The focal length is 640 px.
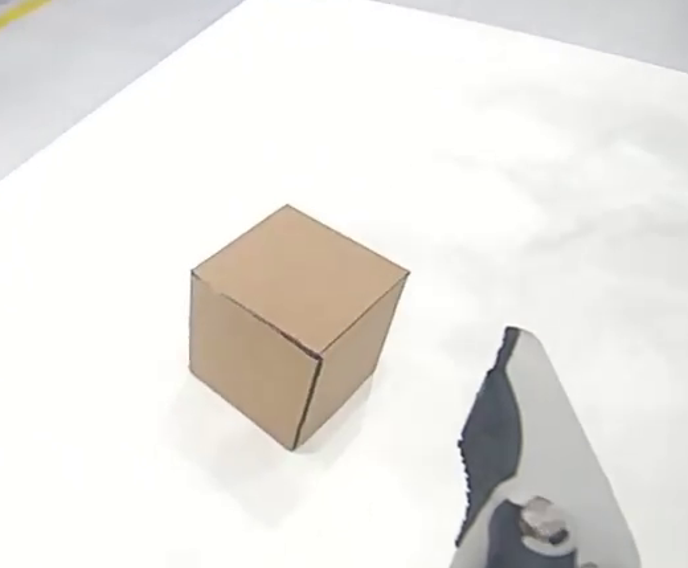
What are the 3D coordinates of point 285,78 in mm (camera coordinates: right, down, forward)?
(-59, -208, 655)

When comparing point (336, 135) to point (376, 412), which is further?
point (336, 135)

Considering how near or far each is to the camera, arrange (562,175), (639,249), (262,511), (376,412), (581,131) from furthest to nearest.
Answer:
(581,131) → (562,175) → (639,249) → (376,412) → (262,511)

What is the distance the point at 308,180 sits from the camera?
1.743 ft

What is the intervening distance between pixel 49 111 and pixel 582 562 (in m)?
1.944

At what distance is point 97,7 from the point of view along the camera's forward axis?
2319mm

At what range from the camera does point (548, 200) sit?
1.820 feet

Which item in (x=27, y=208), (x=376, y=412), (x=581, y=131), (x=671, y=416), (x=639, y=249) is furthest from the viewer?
(x=581, y=131)

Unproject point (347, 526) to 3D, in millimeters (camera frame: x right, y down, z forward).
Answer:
(2, 120, 319)

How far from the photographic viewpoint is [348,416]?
0.368 m

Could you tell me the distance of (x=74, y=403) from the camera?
338mm

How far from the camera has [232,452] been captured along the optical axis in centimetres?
33.6

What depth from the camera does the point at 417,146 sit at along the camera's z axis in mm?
590

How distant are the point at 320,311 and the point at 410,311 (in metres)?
0.140

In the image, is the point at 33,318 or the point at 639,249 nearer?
the point at 33,318

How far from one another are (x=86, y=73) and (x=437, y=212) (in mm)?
1766

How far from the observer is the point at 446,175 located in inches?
22.13

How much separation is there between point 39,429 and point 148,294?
12.2 centimetres

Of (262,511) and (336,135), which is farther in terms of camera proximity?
(336,135)

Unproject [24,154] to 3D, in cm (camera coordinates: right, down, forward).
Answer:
(-83.8, -35.3, 156.2)

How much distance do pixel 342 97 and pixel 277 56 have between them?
108 mm

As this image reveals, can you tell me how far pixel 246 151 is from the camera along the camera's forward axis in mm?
552

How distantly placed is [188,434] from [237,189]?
23.4cm
